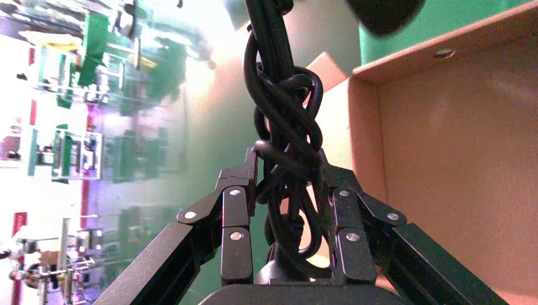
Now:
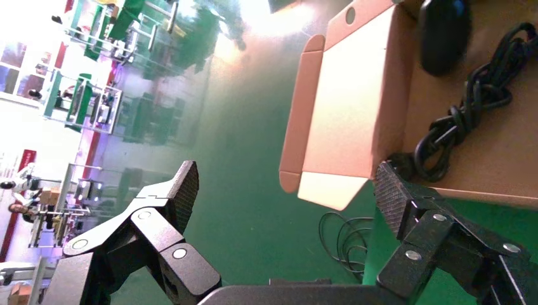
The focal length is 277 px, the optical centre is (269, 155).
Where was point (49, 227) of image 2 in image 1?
[55, 286]
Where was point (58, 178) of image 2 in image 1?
[55, 236]
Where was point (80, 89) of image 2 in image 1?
[59, 141]
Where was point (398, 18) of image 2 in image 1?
[354, 91]
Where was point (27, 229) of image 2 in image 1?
[32, 295]
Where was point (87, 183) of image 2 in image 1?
[86, 233]
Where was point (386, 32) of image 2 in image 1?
[346, 108]
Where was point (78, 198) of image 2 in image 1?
[79, 250]
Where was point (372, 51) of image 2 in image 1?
[336, 126]
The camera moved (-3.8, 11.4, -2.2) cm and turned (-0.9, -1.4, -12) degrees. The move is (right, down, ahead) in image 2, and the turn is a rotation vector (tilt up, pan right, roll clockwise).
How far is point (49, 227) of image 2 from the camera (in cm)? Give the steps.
In image 1: (55, 286)
Lens distortion: small
With the camera's turn undone = (55, 286) rotated by (0.9, 1.4, 12) degrees = (45, 233)
Disparity in y = 233 - 227 = 6 px, too small to triangulate
Estimated depth ≈ 582.8 cm
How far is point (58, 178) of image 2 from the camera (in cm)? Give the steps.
In image 1: (55, 236)
Lens distortion: small
With the camera's turn undone = (55, 236) rotated by (0.9, 1.4, 12) degrees = (55, 185)
Disparity in y = 185 - 178 = 7 px, too small to triangulate
Estimated depth ≈ 587.2 cm
